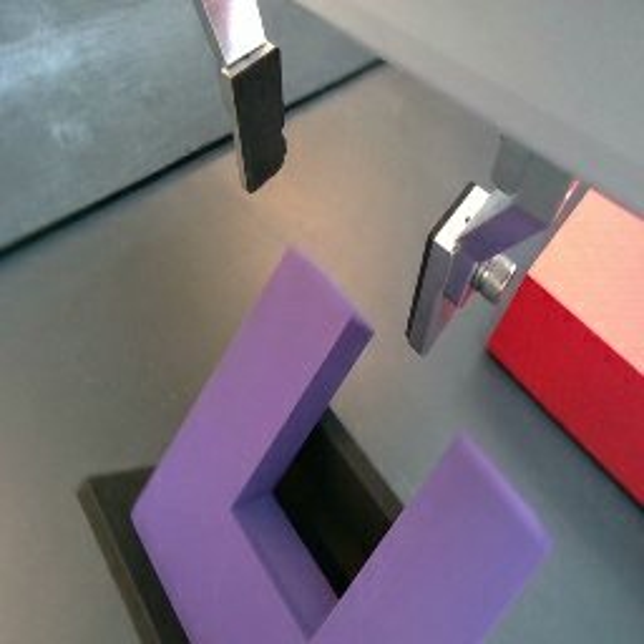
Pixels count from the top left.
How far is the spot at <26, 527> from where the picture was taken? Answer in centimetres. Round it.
17
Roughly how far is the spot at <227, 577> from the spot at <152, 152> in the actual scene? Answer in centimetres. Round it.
23
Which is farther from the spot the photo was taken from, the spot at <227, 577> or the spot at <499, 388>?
spot at <499, 388>
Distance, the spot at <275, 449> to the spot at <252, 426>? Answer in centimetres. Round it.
1
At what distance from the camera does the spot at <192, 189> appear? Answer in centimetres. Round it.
28
